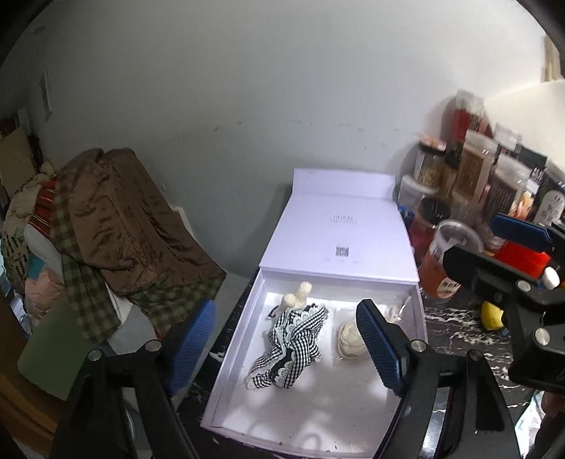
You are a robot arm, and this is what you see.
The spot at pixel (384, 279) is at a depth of 26.4 centimeters.
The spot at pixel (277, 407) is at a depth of 19.6 centimeters.
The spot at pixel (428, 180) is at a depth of 35.1 centimeters.
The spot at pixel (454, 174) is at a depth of 30.2 centimeters.
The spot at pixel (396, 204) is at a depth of 40.8 centimeters.
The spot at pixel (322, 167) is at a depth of 47.9 centimeters.
